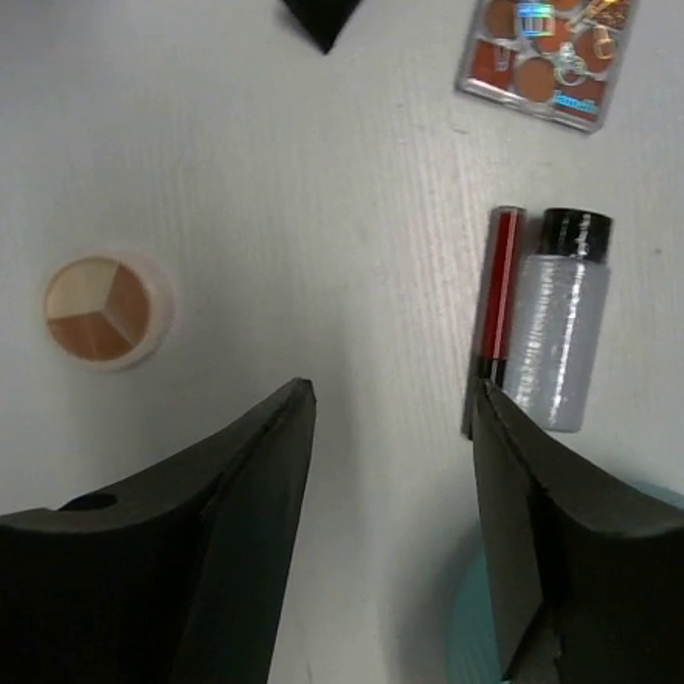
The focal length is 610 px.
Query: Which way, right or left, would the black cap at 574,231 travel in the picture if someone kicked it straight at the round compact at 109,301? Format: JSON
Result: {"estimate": "left"}
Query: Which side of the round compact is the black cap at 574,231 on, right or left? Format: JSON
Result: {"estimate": "right"}
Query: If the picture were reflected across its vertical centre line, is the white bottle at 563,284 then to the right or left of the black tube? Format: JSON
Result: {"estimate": "left"}
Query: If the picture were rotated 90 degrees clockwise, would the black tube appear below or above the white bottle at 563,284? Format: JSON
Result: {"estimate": "above"}
